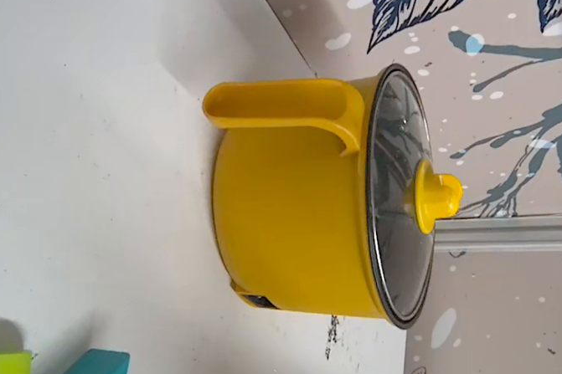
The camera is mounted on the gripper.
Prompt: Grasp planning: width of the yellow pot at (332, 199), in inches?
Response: Around 6.7 inches across.

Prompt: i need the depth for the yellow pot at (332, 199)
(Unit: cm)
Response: That's 34.4 centimeters.

